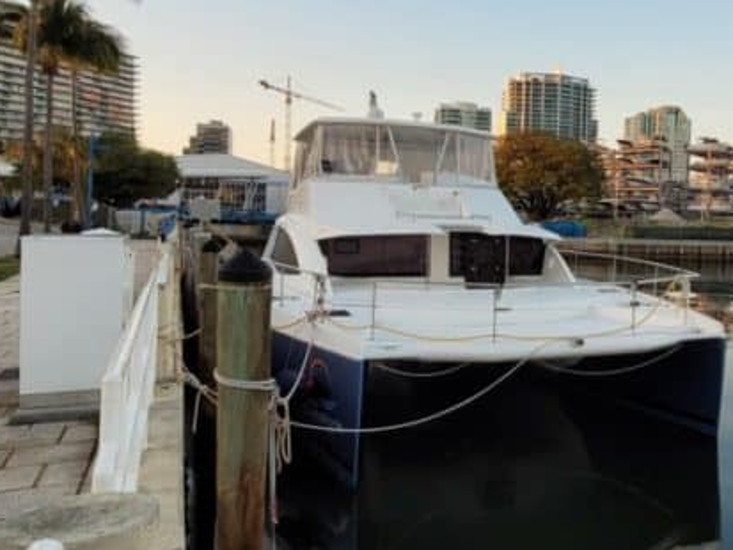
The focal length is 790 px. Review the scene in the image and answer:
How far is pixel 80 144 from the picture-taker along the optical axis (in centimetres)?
4805

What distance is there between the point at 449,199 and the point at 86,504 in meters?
9.41

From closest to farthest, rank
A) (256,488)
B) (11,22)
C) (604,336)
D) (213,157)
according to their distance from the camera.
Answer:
(256,488), (604,336), (11,22), (213,157)

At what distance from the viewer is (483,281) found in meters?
10.6

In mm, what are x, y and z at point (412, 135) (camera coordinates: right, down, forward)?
(807, -2234, 12753)

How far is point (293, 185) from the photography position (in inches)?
599

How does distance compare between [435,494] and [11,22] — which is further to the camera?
[11,22]

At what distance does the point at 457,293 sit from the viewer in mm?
9826

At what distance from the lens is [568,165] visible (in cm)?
6323

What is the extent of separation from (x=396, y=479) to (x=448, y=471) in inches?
24.2

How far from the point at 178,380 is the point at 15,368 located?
7.01 ft

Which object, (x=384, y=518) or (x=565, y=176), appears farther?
(x=565, y=176)

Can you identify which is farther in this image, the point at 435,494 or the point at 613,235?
the point at 613,235

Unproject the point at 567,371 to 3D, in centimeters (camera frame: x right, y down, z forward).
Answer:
(243, 117, 928)

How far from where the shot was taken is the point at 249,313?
5.08m

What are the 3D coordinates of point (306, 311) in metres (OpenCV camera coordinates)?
(-0.57, 0.39, 9.09)

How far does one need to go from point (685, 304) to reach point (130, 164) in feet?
190

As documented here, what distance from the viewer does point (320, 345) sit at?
8.25 m

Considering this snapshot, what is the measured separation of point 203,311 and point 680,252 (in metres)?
52.2

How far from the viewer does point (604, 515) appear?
298 inches

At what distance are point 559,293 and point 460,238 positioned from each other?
62.7 inches

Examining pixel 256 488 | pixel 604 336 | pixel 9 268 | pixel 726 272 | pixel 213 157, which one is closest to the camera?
pixel 256 488

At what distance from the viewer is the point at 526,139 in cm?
6545
